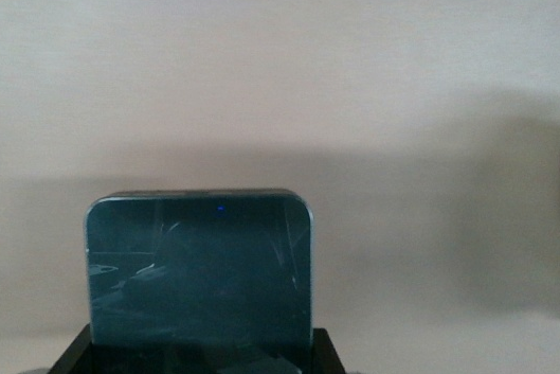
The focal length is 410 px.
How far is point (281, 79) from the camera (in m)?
0.206
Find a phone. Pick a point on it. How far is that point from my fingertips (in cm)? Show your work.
Where the fingertips would meet: pixel (209, 342), depth ≈ 16.4 cm
Phone: pixel (199, 275), depth ≈ 13.2 cm
Forward = object depth - fingertip depth = 13.2 - 16.4 = -3.2 cm
Right of the fingertips ≈ -0.1 cm
Down from the fingertips ≈ -3.3 cm
Distance = √(forward² + right² + down²) = √((-3.2)² + (-0.1)² + (-3.3)²) = 4.6 cm
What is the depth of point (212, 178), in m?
0.212
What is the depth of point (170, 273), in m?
0.132
